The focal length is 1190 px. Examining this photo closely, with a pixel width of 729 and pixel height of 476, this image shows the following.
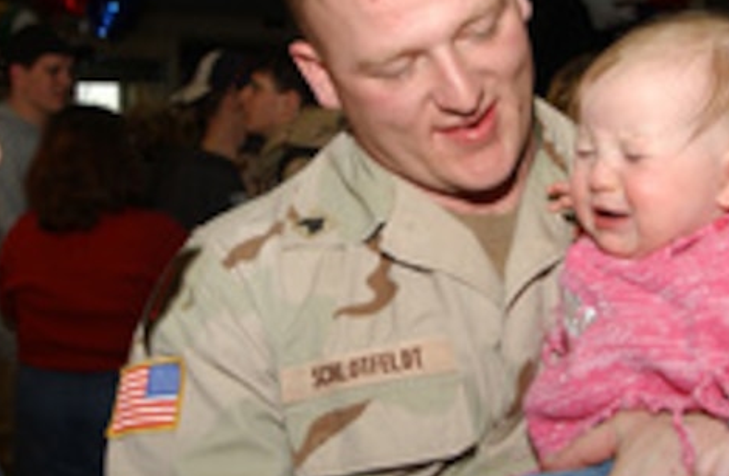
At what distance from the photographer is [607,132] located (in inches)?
63.7

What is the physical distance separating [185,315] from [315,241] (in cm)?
20

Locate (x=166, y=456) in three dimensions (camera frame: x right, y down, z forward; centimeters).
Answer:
(-24, 27, 148)

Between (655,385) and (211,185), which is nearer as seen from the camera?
(655,385)

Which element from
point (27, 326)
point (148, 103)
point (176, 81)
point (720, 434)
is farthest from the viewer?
point (176, 81)

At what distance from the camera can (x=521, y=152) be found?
5.45ft

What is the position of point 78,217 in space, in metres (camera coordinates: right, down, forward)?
(-0.86, -0.06, 3.63)

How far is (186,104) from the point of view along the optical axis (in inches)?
198

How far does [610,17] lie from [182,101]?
18.4 ft

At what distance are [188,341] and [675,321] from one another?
613 mm

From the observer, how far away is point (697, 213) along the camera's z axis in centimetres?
159

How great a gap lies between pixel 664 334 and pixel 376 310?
0.38 m

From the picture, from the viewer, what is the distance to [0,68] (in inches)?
269

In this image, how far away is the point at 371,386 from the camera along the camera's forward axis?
59.9 inches

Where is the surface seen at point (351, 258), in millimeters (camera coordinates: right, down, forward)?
(-17, 27, 1601)

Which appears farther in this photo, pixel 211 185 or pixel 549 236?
pixel 211 185

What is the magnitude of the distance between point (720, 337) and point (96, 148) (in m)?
2.61

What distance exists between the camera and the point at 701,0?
7.58 m

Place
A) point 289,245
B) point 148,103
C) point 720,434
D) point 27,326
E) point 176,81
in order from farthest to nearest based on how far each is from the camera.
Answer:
point 176,81 > point 148,103 > point 27,326 > point 289,245 > point 720,434

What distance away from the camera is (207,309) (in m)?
1.54

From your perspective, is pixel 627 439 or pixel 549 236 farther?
pixel 549 236

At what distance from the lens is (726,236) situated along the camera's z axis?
5.01 feet

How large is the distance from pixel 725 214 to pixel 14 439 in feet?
9.55
